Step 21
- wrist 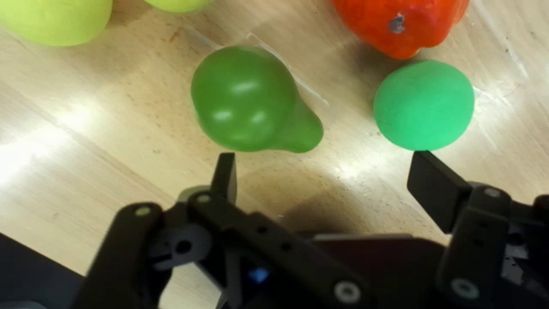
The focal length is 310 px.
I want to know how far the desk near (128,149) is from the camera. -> Roughly 0.246 metres from the viewpoint.
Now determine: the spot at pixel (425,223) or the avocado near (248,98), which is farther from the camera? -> The spot at pixel (425,223) is the more distant one.
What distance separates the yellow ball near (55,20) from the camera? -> Roughly 0.169 metres from the viewpoint.
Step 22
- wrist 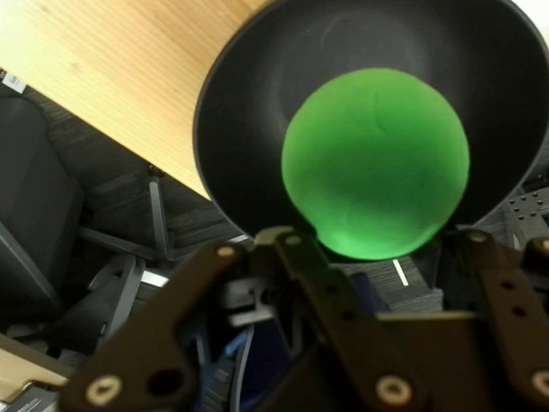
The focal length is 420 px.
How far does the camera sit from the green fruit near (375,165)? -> Estimated at 0.130 metres.
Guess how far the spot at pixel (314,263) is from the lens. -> About 0.114 metres from the camera.
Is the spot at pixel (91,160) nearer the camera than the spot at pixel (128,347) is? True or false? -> false
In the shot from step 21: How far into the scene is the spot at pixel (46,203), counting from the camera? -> 0.263 metres or so.
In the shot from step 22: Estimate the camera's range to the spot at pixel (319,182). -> Approximately 0.137 metres.
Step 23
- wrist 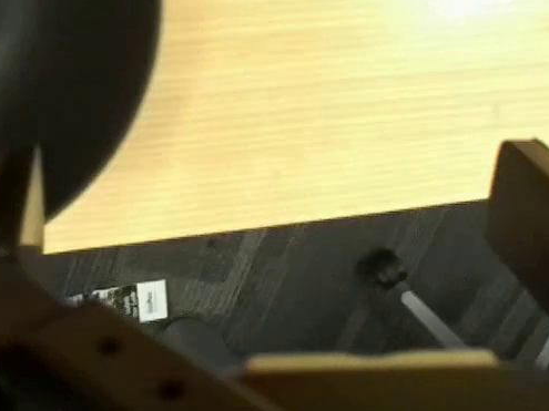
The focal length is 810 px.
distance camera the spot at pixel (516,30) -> It's 0.337 metres away.
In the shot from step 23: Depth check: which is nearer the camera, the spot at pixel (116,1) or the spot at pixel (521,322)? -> It's the spot at pixel (116,1).
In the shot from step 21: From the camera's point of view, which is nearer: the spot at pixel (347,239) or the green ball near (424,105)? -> Closer: the spot at pixel (347,239)
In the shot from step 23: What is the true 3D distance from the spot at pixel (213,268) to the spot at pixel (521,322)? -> About 0.614 metres, straight-line.
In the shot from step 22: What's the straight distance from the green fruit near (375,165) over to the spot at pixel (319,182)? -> The distance is about 0.019 metres.
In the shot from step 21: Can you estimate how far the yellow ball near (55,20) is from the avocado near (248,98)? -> About 0.111 metres, straight-line.
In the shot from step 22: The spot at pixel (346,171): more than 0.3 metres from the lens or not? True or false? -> false
